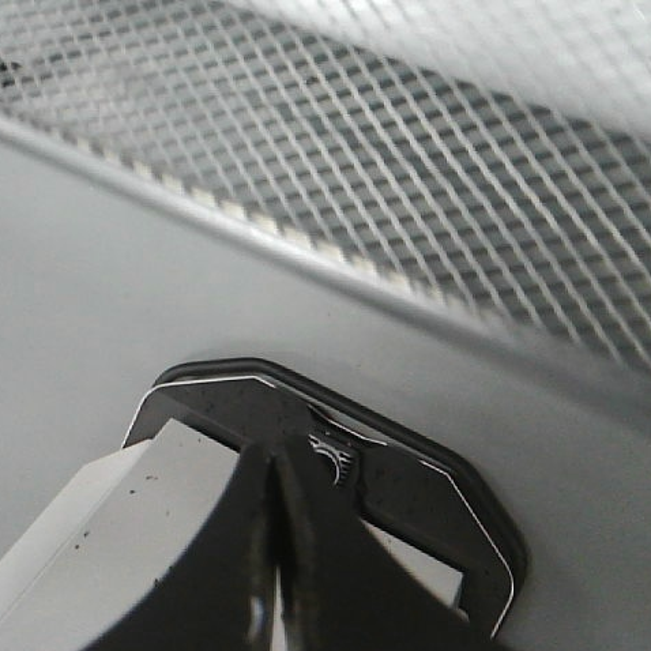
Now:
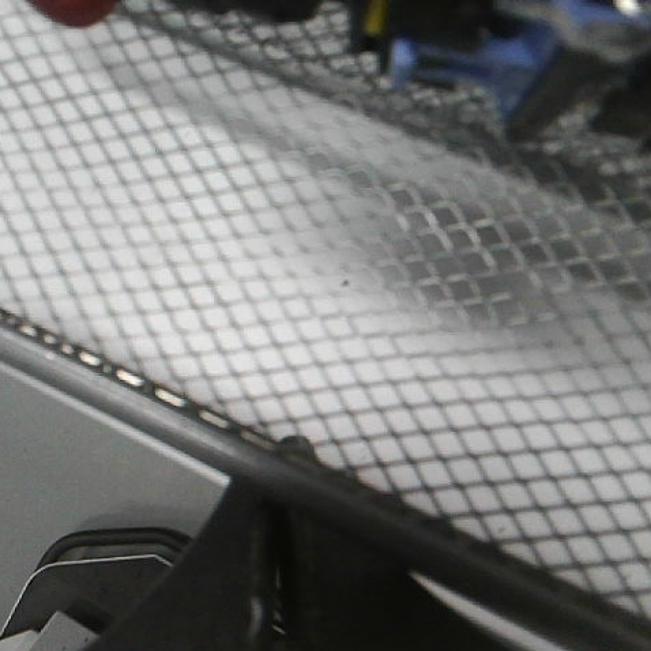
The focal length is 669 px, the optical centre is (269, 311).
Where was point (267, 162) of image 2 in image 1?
out of view
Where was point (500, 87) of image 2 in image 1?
out of view
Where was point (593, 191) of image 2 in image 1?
out of view
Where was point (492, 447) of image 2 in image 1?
out of view
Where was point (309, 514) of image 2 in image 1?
on the gripper
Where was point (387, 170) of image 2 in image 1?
out of view
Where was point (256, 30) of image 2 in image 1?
out of view
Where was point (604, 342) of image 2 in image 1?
out of view
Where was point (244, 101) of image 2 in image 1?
out of view
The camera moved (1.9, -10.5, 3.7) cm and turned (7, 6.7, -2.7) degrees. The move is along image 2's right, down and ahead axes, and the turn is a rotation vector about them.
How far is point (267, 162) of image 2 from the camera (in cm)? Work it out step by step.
Match in image 1: out of view, so can't triangulate
Estimated depth ≈ 16.5 cm
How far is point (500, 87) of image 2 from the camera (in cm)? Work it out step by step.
Match in image 1: out of view, so can't triangulate
Estimated depth ≈ 10.2 cm
